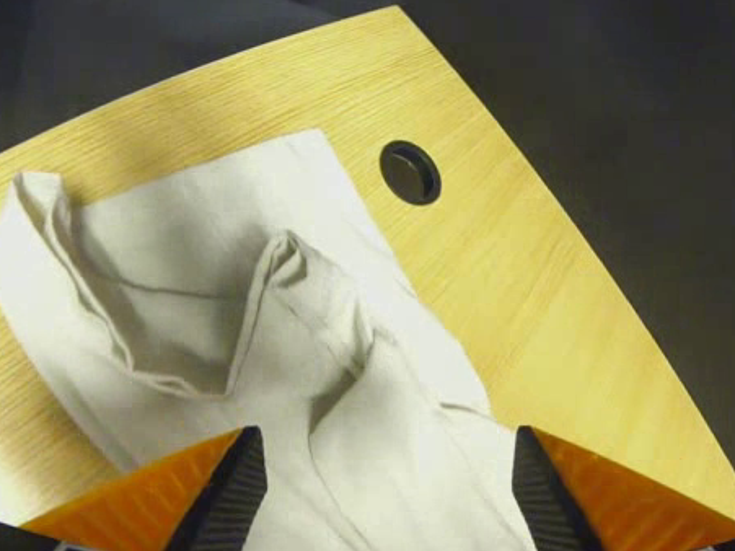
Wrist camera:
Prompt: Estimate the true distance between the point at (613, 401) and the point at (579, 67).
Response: 34.9 cm

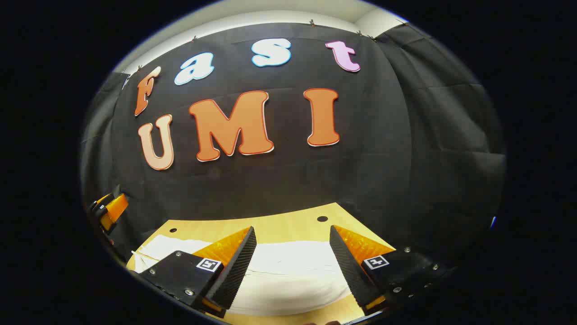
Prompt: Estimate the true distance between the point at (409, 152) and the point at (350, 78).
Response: 61.9 cm

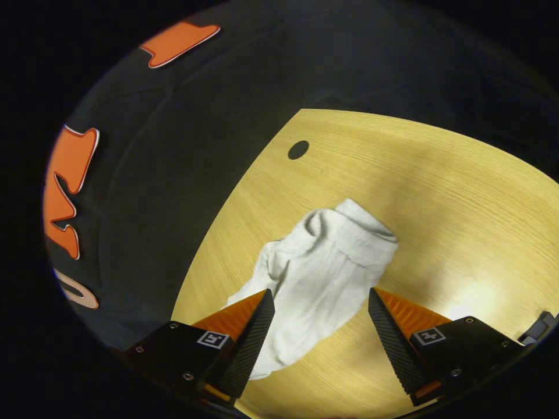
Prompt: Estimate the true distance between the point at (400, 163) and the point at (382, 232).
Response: 11.9 cm

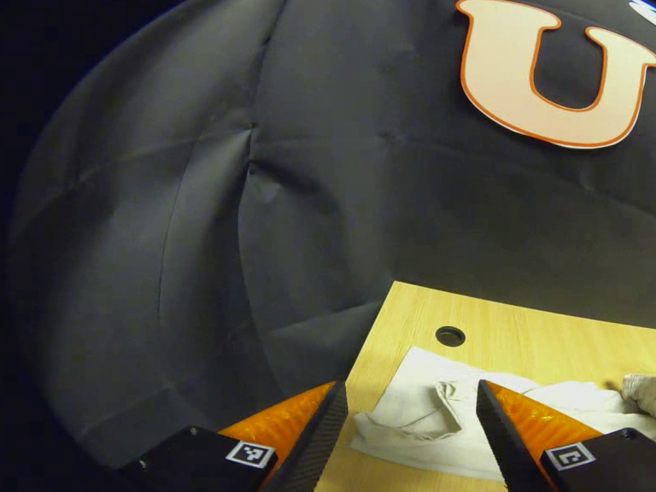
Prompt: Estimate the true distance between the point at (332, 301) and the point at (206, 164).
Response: 37.1 cm

